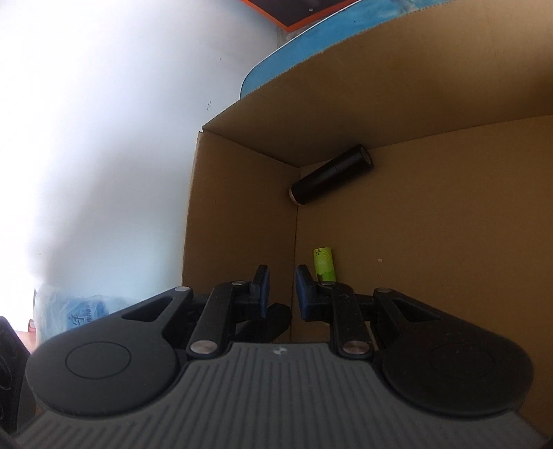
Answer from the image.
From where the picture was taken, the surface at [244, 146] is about 225mm away.
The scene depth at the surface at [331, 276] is 211mm.
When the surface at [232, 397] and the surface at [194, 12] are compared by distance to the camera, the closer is the surface at [232, 397].
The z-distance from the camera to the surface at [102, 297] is 493mm.
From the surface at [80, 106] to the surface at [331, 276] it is 841mm.
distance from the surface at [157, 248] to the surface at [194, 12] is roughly 970mm
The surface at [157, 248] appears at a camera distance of 765mm.
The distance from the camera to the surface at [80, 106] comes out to 574mm.
